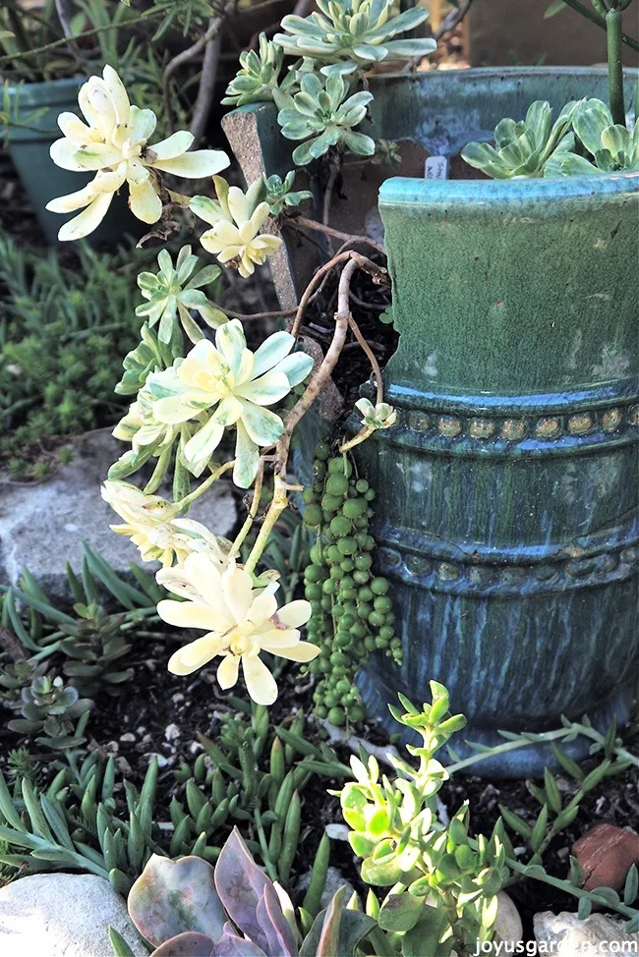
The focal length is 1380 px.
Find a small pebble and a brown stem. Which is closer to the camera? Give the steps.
Small pebble: pixel (607, 856), depth ≈ 88.8 cm
Brown stem: pixel (310, 395), depth ≈ 80.0 cm
Compare the depths: 80.0 < 88.8
Closer to the camera: brown stem
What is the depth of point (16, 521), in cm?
122.4
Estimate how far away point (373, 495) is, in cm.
85.9
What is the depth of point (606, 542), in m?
0.86
